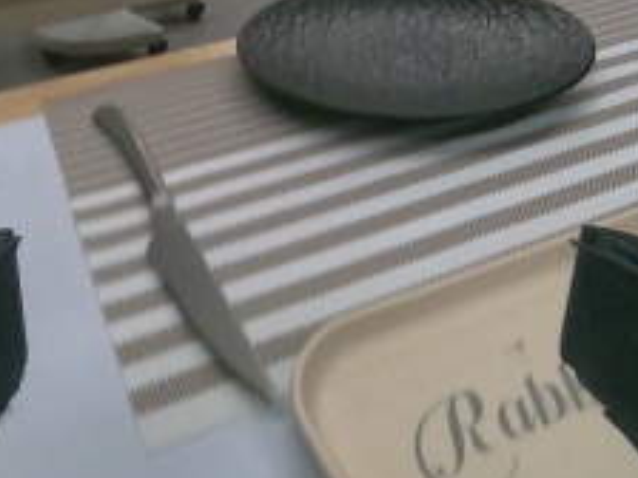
Does the point at (363, 135) or the point at (206, 465) sit farther from the camera? point at (363, 135)
Estimate how far the point at (363, 135) lies from the point at (200, 456) in the physical scene. In millimetres, please. Leave out the unit. 200
How far is the point at (200, 456) from me, looking through this camera in millimetres? Leave out the unit. 191
Under 50 mm from the camera, the point at (608, 391)? True or false? false
I want to know how far the point at (337, 419) is from the point at (138, 197). In millimetres, please. Leave out the unit. 153
Camera-to-point at (115, 337) range in millimetres? Leave out the unit. 225
From the camera's point of view, is the point at (138, 197) or the point at (337, 419) farther away? point at (138, 197)
Based on this photo, what's the distance between the point at (206, 465) and the point at (115, 337) in millimetres? Leave out the unit. 64
